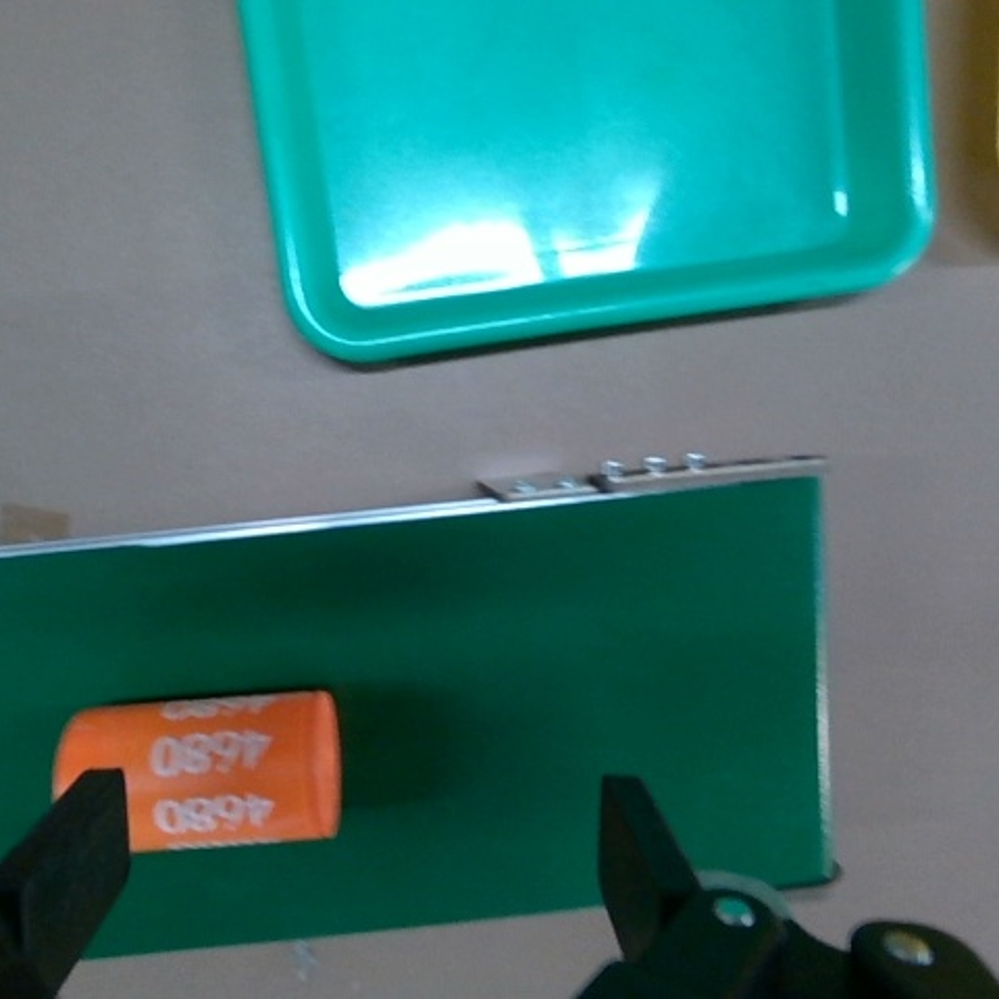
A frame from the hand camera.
Query: For someone facing the lens head-on, which arm, right or left, could reach the orange cylinder at (200, 769) without crossing their body?
[A] left
[B] right
Result: B
Query: Is the right half of the image free of the orange cylinder at (200, 769)?
[A] yes
[B] no
Result: A
